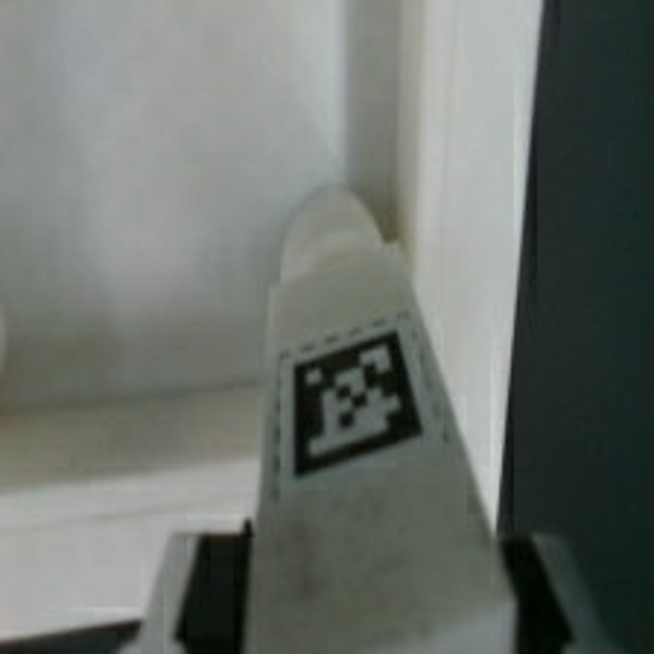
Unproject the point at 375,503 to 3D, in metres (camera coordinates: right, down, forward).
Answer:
(0.006, 0.014, 0.065)

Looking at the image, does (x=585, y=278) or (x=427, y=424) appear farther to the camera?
(x=585, y=278)

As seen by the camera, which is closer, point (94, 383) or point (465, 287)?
point (465, 287)

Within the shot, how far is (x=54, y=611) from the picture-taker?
132mm

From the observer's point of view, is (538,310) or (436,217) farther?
(538,310)

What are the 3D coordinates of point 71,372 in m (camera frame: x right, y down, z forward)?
(-0.081, 0.009, 0.144)

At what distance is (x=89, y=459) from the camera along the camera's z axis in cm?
13.0

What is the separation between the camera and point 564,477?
172 millimetres

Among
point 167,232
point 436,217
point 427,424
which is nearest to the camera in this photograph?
point 427,424

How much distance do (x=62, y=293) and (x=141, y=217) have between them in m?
0.028

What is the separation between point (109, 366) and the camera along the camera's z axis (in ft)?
0.476

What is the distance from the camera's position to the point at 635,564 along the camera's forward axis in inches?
7.30

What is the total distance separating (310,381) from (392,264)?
0.031 metres

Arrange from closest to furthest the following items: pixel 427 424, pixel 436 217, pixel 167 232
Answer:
pixel 427 424
pixel 436 217
pixel 167 232

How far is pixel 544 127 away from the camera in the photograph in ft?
0.466

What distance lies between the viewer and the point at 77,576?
0.130m

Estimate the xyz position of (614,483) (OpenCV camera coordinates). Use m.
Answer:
(0.107, 0.034, 0.175)

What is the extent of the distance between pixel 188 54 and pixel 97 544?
3.17 inches

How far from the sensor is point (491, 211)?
11.8cm

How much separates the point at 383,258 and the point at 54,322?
0.103 m

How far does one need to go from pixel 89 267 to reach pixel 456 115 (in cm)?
10.7

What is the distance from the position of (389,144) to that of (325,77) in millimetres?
22

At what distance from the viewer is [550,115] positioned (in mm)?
141
